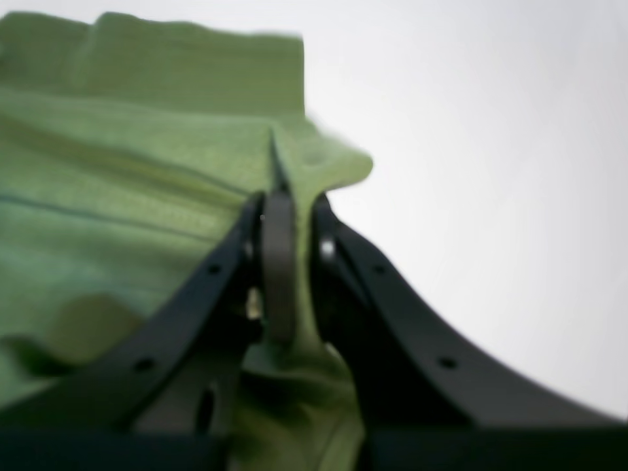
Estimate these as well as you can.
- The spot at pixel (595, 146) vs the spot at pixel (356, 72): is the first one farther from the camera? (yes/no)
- Yes
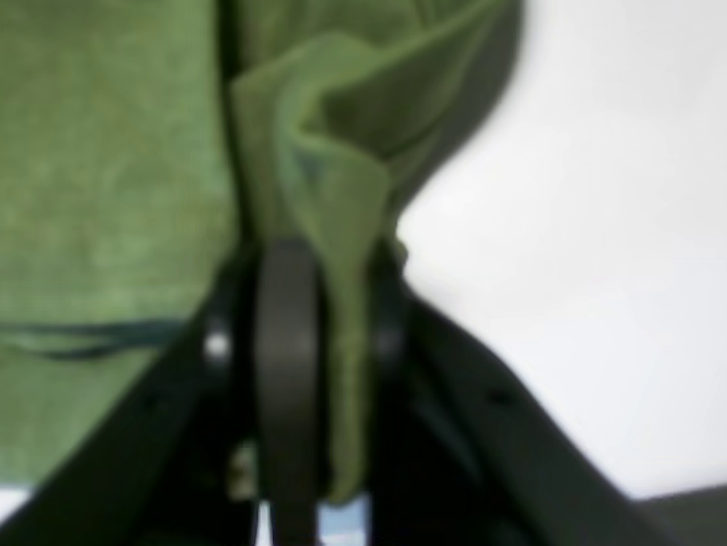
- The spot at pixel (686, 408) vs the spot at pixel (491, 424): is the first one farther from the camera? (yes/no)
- Yes
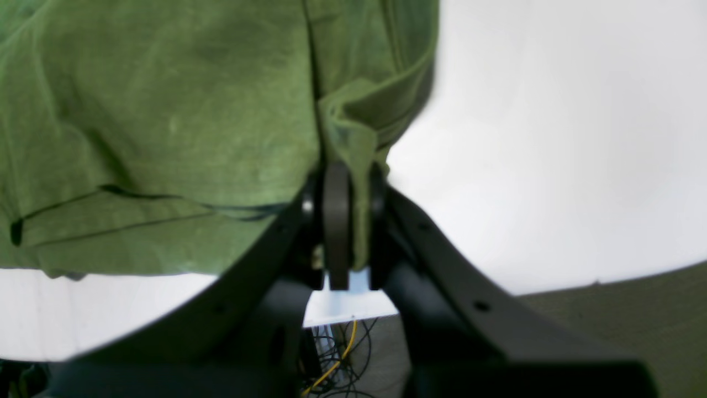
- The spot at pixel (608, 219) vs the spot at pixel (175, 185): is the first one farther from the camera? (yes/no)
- No
